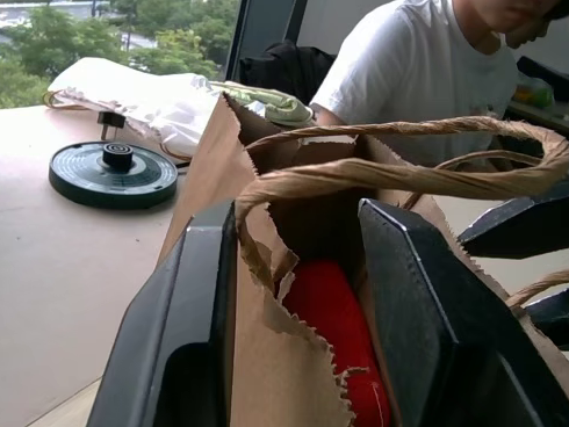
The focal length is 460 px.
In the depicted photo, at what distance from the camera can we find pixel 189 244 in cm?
7.6

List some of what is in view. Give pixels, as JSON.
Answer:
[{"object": "twine handle", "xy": [403, 169]}, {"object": "red chilli", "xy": [329, 312]}]

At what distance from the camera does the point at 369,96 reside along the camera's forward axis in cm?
82.4

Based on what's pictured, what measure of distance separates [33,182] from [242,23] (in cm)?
93.8

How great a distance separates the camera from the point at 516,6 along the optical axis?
2.471ft

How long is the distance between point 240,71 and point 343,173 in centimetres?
90.1

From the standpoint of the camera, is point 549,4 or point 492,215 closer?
point 492,215

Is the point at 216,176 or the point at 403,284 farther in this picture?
the point at 216,176

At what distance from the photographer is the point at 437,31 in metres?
0.839

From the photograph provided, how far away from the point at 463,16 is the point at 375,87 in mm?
212

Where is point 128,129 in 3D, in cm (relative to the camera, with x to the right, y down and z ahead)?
(-17.6, -9.5, 50.4)

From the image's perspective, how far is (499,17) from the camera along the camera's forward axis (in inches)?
30.94

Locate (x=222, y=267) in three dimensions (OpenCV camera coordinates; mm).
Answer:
(-10, 8, 71)

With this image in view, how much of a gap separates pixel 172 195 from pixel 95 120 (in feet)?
0.610

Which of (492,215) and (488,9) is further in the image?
(488,9)

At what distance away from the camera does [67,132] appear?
0.486 meters

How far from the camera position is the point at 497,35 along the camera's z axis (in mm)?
852

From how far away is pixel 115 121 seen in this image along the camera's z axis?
49.0cm
